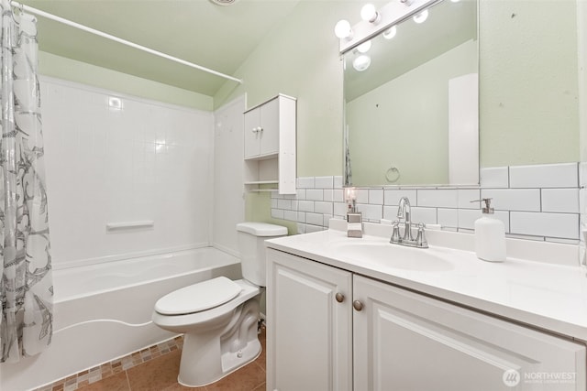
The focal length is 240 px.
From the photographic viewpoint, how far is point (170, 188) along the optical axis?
2439 millimetres

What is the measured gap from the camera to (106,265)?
206 centimetres

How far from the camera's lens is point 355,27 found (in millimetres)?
1240

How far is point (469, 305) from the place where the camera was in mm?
497

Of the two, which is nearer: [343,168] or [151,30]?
[343,168]

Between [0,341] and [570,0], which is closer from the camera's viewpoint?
[570,0]

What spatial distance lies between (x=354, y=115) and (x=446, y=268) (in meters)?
0.85

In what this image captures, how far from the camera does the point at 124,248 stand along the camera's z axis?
2188 mm

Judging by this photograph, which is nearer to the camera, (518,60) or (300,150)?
(518,60)

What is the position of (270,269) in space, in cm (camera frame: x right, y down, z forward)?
(-10, 33, 104)

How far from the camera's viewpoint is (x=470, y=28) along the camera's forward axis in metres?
0.88

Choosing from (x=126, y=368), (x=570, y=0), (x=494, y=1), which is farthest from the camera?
(x=126, y=368)

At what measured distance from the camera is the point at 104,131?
2.10m

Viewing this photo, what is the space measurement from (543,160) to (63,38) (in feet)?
9.37

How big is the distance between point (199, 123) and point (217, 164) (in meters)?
0.50

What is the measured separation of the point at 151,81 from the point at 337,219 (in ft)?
7.68

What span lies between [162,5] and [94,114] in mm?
1168

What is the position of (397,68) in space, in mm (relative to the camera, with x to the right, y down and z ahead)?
(491, -601, 1116)

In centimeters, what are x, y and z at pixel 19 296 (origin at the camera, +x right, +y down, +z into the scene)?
(-138, 51, 119)

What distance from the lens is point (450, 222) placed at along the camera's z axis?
92 centimetres

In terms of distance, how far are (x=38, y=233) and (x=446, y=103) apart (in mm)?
2053

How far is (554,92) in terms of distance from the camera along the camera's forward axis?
71 centimetres

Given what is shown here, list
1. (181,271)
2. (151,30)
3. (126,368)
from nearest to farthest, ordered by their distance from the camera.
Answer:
(126,368) → (151,30) → (181,271)
